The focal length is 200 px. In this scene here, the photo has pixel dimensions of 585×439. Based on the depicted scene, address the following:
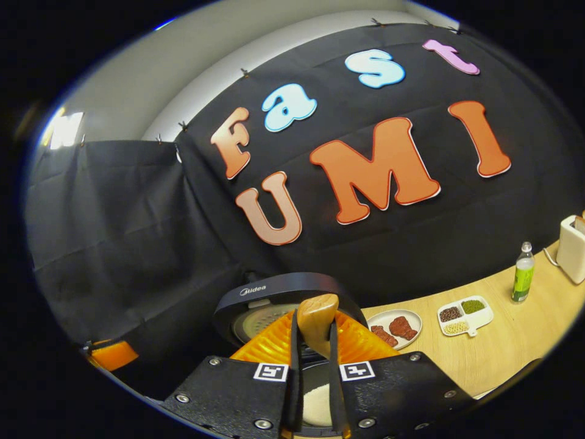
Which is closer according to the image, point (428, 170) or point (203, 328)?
point (428, 170)

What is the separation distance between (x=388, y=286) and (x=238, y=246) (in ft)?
2.425

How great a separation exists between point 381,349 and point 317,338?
0.046 m

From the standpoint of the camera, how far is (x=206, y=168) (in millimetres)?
980

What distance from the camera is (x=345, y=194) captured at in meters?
0.634

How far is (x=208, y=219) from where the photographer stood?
1.003m

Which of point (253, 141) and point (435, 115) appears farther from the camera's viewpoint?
point (253, 141)

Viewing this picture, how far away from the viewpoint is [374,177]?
0.571m

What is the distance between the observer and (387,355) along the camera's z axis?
63mm

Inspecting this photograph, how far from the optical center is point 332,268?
0.734 metres

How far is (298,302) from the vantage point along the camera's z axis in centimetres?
20.0

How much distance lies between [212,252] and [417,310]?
0.951 metres

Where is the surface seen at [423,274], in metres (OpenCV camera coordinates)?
(0.462, 0.220, 0.554)

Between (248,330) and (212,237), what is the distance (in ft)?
2.701

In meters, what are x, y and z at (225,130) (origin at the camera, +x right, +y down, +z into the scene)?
(-0.342, -0.496, 0.832)

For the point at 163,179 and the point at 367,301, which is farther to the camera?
the point at 163,179

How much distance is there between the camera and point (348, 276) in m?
0.707

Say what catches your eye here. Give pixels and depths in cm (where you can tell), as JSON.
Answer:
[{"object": "plate", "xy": [395, 326], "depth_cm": 46.1}, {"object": "divided tray", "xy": [464, 315], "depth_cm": 32.1}, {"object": "wooden table", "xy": [504, 347]}, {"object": "green bottle", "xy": [523, 272]}, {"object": "wooden spoon", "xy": [317, 323], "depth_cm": 10.3}, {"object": "rice cooker", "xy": [260, 296], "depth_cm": 19.5}]
